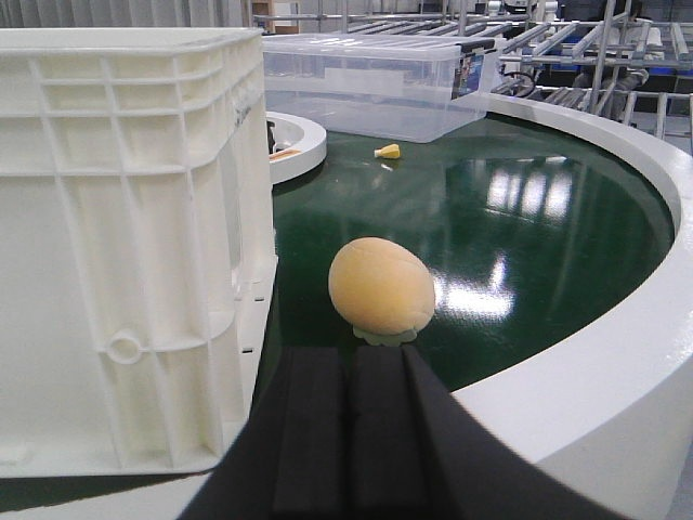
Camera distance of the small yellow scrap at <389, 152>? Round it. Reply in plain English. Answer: The depth is 94 centimeters.
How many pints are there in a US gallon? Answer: There are 8 pints in a US gallon.
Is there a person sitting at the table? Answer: No, nobody is sitting at the table.
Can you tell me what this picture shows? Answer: A dark gripper points toward a rounded tan object on a shiny dark green table with a white rim, with a cream plastic container on the left and a clear plastic bin further back.
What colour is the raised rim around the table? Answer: White.
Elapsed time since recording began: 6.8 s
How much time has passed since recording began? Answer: 6.8 seconds have passed since recording began.
